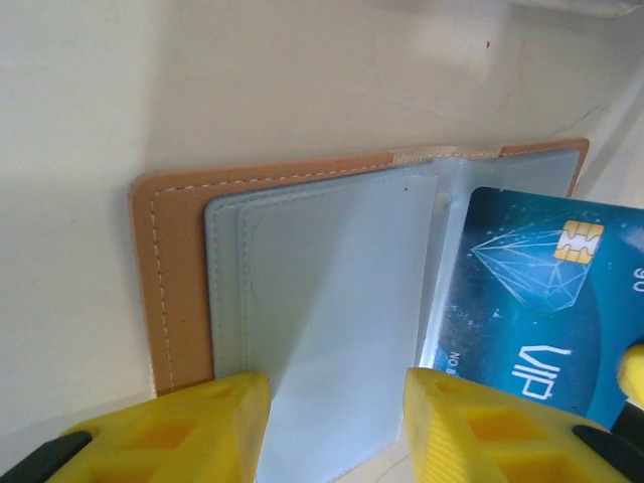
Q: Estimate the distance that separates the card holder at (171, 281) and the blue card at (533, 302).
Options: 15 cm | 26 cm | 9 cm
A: 9 cm
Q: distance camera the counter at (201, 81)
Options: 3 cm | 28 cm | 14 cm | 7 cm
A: 7 cm
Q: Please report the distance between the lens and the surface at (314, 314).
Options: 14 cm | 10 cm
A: 10 cm
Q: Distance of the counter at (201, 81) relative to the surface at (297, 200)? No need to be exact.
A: 3 cm
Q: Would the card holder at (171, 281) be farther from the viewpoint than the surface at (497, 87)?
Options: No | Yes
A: No
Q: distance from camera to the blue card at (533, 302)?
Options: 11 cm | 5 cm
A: 11 cm
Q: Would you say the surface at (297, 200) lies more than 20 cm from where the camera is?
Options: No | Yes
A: No
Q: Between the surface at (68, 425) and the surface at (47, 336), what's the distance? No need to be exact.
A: 2 cm
